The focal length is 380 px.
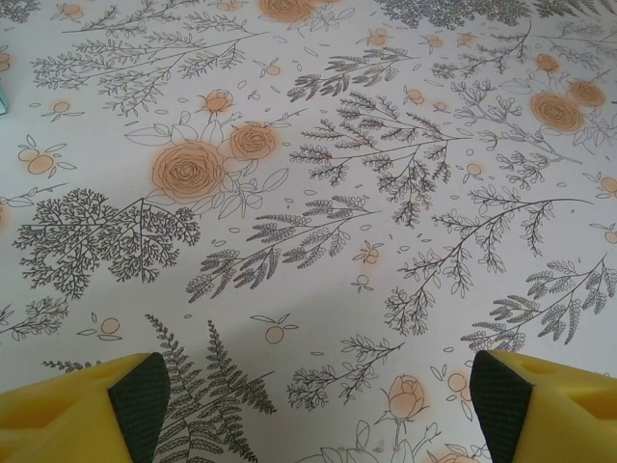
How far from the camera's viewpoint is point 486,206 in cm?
22.3

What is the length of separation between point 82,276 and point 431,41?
0.290 meters

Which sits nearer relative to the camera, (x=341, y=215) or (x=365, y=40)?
(x=341, y=215)

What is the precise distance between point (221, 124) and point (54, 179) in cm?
9.5

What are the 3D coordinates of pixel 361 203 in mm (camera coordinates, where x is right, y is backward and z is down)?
(28, -214, -16)

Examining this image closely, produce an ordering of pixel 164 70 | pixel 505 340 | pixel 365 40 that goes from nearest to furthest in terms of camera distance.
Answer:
1. pixel 505 340
2. pixel 164 70
3. pixel 365 40

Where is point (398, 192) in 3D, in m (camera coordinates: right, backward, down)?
(0.051, -0.221, -0.023)

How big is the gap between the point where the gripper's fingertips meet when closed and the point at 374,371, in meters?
0.087

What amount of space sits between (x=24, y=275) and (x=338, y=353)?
151 mm

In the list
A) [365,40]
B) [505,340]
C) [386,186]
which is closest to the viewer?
[505,340]

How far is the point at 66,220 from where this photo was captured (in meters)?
0.188

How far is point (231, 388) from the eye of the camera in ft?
0.529

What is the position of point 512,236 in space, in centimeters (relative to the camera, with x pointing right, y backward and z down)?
(11.6, -21.5, 0.3)

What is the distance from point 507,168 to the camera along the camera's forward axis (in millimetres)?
240

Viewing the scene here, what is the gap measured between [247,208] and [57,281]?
3.77 inches

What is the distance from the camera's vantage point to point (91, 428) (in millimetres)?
64

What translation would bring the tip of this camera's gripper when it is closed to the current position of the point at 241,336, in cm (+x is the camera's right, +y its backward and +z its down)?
(-3.4, -7.8, 1.3)

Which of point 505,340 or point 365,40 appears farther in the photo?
point 365,40

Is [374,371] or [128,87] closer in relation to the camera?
[374,371]

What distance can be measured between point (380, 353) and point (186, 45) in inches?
9.28

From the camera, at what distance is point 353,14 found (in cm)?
29.9

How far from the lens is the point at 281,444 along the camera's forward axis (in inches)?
6.05

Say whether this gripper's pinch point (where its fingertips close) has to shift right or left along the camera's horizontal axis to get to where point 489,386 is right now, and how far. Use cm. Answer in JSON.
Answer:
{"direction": "right", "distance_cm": 3.8}

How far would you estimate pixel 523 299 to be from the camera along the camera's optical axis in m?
0.197

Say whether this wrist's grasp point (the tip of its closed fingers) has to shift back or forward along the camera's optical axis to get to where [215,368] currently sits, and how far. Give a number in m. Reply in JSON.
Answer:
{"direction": "forward", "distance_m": 0.070}

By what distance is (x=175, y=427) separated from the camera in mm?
152

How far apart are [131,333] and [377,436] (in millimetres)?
117
